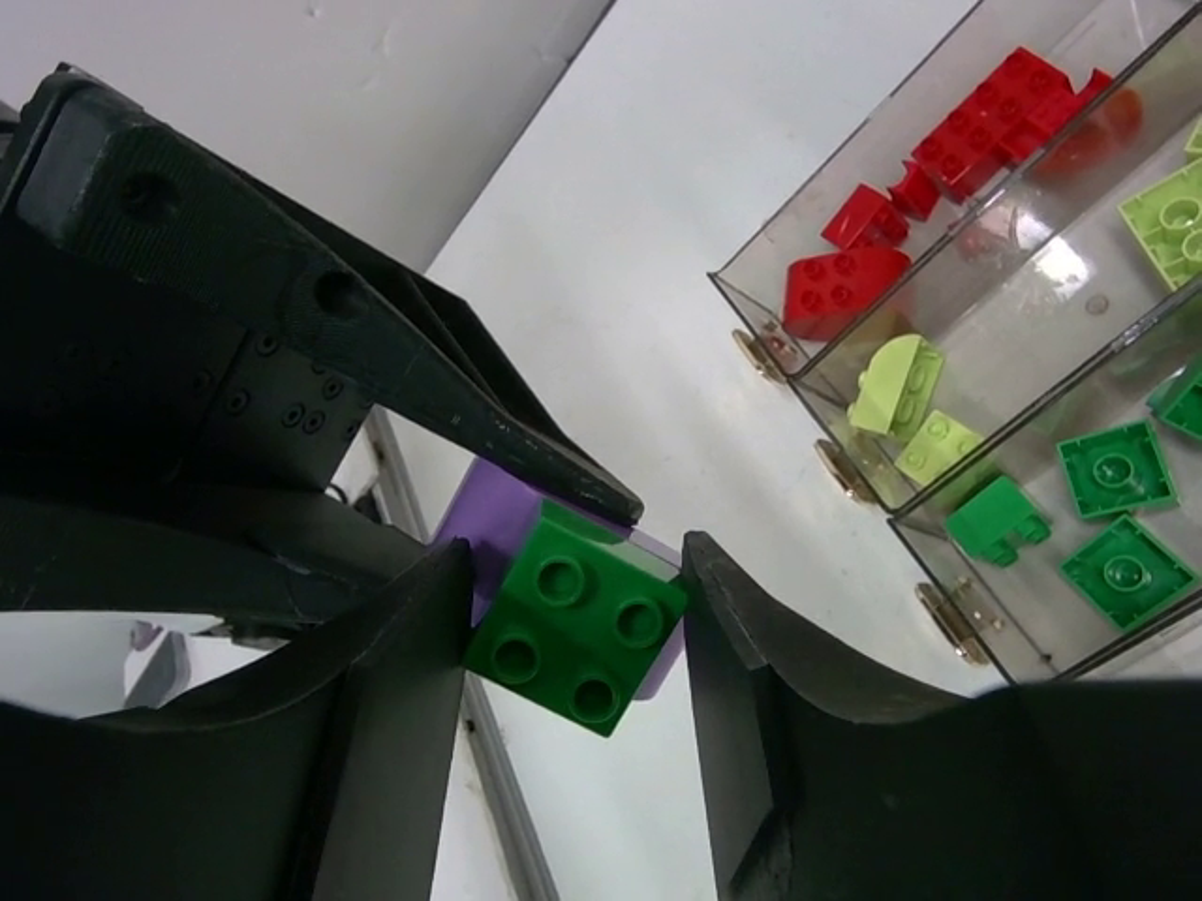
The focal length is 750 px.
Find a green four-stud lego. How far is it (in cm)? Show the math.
Position in the image: (1116, 470)
Edge pixels: (1106, 431), (1127, 509)
Span in the image = √((1127 − 1106)² + (509 − 431)²) = 81 px
Real span ≈ 3.1 cm
Distance = focal length × real span ÷ span in the image = 750 × 3.1 ÷ 81 = 28.7 cm
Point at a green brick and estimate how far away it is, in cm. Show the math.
Position in the image: (583, 618)
Edge pixels: (503, 581), (653, 660)
Span in the image = √((653 − 503)² + (660 − 581)²) = 170 px
Real span ≈ 3.0 cm
Distance = focal length × real span ÷ span in the image = 750 × 3.0 ÷ 170 = 13.2 cm
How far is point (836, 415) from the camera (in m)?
0.339
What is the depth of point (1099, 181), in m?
0.317
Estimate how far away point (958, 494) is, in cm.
29.7
